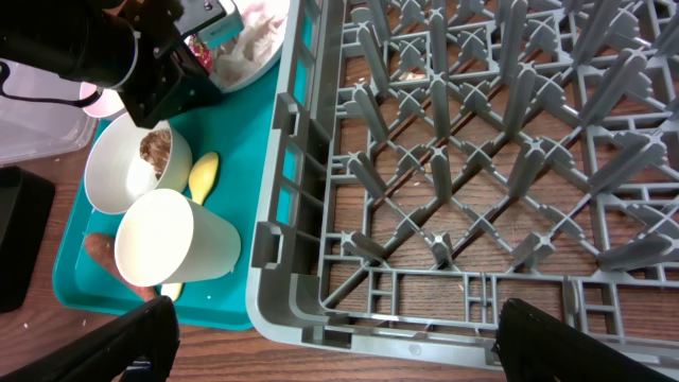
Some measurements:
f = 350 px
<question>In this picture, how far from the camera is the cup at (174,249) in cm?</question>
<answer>The cup at (174,249) sits about 26.3 centimeters away.</answer>
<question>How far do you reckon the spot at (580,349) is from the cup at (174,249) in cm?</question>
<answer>26.2 centimeters</answer>
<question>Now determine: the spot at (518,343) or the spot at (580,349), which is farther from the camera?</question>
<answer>The spot at (518,343).</answer>
